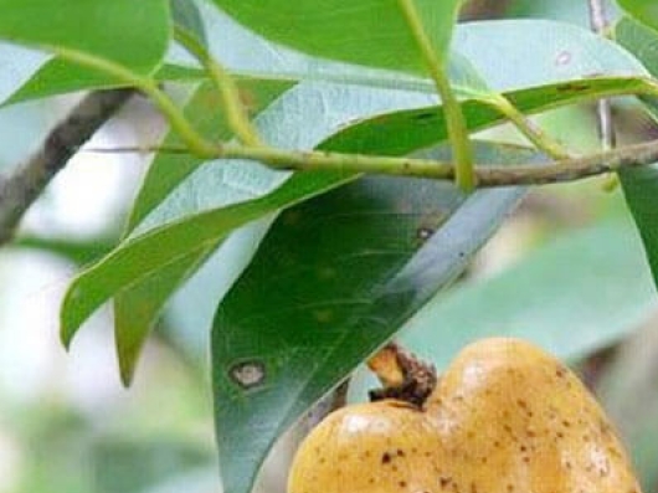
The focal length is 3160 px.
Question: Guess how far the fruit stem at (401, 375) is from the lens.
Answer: 0.649 m.

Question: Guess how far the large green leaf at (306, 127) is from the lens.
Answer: 0.650 m.

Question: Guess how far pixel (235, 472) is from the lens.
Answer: 0.655 m.

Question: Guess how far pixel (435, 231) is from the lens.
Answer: 0.668 m.

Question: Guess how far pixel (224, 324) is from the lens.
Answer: 0.663 m.

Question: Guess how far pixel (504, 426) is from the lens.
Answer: 0.622 m.

